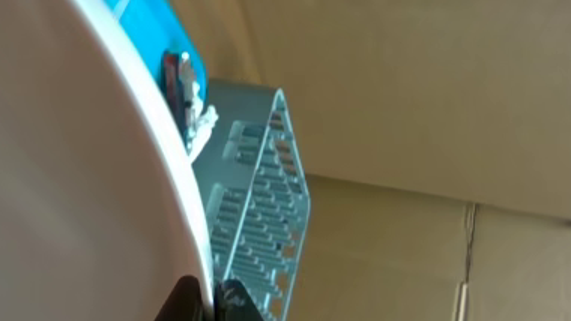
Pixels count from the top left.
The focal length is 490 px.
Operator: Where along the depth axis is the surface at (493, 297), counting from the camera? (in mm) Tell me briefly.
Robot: The camera is 1190 millimetres from the surface at (493, 297).
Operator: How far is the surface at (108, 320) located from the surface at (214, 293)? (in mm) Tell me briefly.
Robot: roughly 52 millimetres
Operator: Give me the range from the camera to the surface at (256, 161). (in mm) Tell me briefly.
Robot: Its depth is about 653 millimetres.
